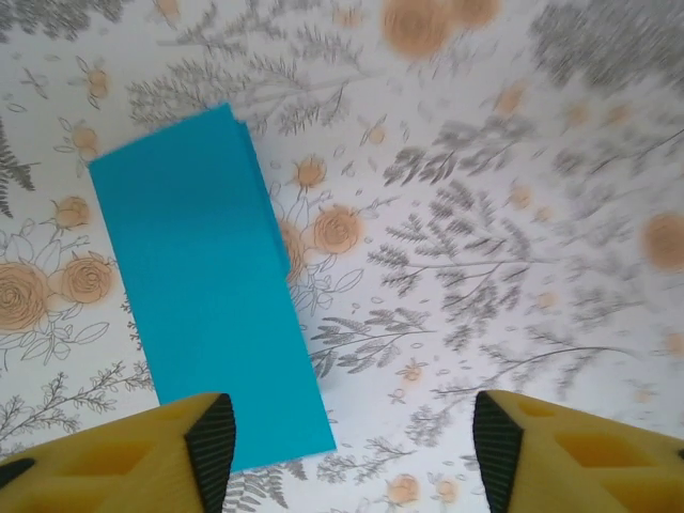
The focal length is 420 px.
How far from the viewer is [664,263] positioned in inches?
10.77

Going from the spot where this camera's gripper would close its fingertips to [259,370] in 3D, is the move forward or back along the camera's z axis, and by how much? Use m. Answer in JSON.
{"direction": "forward", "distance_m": 0.128}

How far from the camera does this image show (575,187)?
270 millimetres

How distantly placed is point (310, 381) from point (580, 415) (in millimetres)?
160

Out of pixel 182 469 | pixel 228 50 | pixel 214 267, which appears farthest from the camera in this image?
pixel 228 50

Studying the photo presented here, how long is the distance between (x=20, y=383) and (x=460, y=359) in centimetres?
25.5

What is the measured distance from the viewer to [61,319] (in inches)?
9.28

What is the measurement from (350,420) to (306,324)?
2.49 inches

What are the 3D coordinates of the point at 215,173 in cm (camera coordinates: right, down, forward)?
(-7.0, -4.5, 22.4)

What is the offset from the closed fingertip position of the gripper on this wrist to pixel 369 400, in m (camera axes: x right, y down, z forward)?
(0.012, 0.052, 0.157)

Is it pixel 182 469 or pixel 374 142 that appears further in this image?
pixel 374 142

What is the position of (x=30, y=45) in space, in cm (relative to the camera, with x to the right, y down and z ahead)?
(-18.5, -12.4, 24.2)

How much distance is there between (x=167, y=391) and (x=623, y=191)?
0.310 metres

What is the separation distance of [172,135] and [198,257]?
0.068m

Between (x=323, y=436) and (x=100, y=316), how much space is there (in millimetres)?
144

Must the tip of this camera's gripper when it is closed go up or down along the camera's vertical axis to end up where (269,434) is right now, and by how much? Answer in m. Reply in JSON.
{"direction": "down", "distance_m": 0.060}

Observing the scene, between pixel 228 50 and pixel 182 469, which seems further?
pixel 228 50

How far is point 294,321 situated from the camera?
0.219m

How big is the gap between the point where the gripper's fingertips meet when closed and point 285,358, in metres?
0.132

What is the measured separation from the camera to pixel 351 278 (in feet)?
0.831

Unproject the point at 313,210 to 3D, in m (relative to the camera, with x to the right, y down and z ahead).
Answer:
(-0.019, -0.029, 0.253)

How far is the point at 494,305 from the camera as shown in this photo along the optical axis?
0.261 metres

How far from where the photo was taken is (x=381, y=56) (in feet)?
0.861

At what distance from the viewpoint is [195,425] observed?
0.074 m

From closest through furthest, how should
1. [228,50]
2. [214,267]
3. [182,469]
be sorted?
[182,469] → [214,267] → [228,50]

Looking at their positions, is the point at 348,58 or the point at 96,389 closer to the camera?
the point at 96,389

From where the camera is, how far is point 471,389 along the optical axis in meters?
0.257
